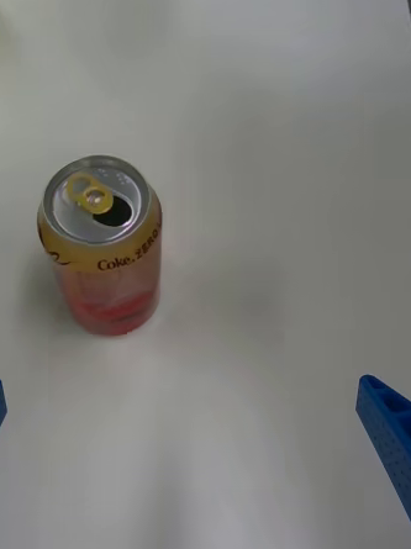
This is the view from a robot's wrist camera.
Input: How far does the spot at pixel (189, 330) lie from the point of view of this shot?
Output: I'd say 0.343 m.
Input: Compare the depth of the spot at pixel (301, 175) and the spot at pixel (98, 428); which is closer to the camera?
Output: The spot at pixel (98, 428) is nearer the lens.
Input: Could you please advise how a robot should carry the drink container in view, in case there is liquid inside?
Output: Keep it upright and grip gently.
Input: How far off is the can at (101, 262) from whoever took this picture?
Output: Somewhere near 0.239 m.
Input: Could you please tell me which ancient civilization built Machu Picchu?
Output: The Inca
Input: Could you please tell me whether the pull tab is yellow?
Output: Yes, the pull tab is yellow.
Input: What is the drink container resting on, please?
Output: A white surface.
